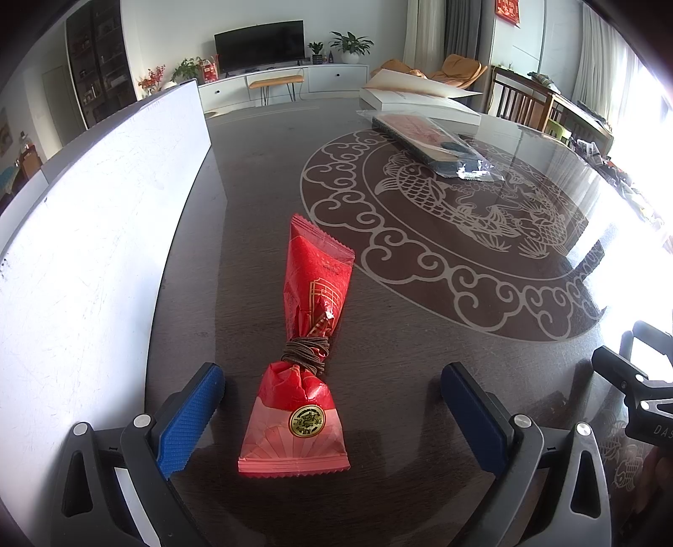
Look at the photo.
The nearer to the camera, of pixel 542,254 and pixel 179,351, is pixel 179,351.
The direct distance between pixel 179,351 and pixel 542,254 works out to 0.276 m.
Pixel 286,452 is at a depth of 0.081 m.
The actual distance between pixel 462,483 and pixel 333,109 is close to 0.482 m.
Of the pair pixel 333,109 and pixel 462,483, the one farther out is pixel 333,109.
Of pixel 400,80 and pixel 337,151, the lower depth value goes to pixel 337,151.
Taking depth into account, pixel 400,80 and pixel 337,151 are 0.271 m apart.
